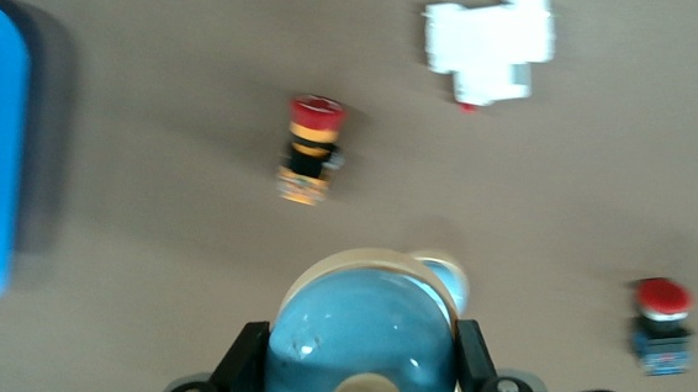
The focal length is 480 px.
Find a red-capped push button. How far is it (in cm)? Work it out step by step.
Location: (311, 147)
Opposite edges: (305, 204), (322, 98)
Span in pixels = √((322 − 305)² + (204 − 98)²) = 107 px
True span ≈ 8.1 cm
Depth = focal length × true span ÷ span in pixels = 480 × 8.1 ÷ 107 = 36.3 cm
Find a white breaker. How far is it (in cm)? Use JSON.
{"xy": [491, 51], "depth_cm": 31.1}
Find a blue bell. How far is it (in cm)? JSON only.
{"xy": [361, 350], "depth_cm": 12.9}
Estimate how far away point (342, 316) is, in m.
0.13
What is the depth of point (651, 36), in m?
0.34
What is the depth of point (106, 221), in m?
0.41
